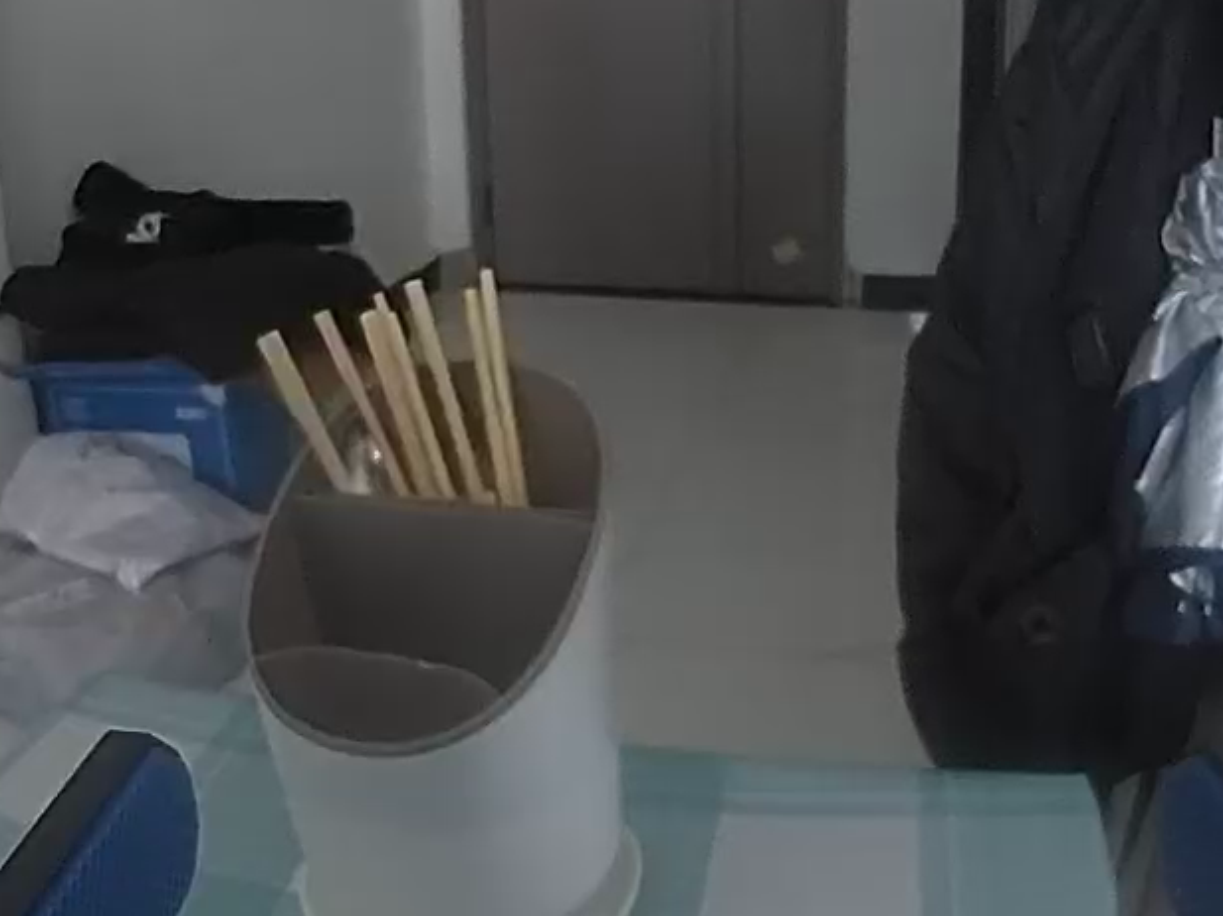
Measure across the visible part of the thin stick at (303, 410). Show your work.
True span ≈ 5.6 cm
Edge pixels: (265, 335), (346, 492)
Apparent span = √((346 − 265)² + (492 − 335)²) = 177 px
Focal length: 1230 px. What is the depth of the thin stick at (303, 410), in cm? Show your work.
Depth = focal length × true span ÷ apparent span = 1230 × 5.6 ÷ 177 = 38.9 cm
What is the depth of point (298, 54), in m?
2.060
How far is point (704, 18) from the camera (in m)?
2.515
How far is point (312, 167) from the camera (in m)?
2.169
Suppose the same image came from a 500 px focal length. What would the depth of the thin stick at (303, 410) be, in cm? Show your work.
Depth = focal length × true span ÷ apparent span = 500 × 5.6 ÷ 177 = 15.8 cm
